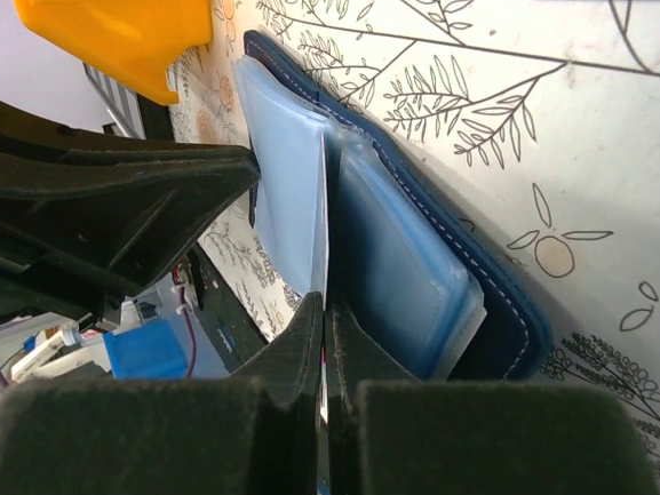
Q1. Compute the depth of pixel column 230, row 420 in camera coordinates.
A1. 3.2 cm

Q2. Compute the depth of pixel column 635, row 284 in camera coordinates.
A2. 8.2 cm

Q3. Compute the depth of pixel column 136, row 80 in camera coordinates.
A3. 20.5 cm

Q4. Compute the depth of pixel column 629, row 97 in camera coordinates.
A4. 7.3 cm

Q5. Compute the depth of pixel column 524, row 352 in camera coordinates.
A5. 10.1 cm

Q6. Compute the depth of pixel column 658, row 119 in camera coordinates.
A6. 7.1 cm

